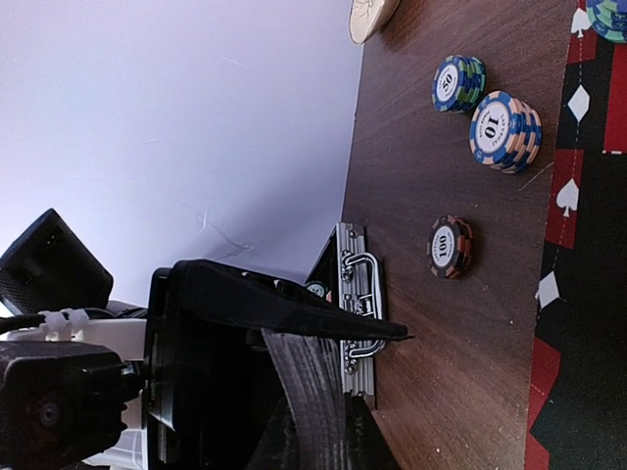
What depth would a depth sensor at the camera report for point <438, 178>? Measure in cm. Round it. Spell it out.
twenty-three centimetres
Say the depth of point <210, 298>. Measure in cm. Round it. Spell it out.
eleven centimetres
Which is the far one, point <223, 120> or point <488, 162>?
point <223, 120>
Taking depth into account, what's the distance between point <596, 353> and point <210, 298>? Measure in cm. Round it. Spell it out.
fifteen centimetres
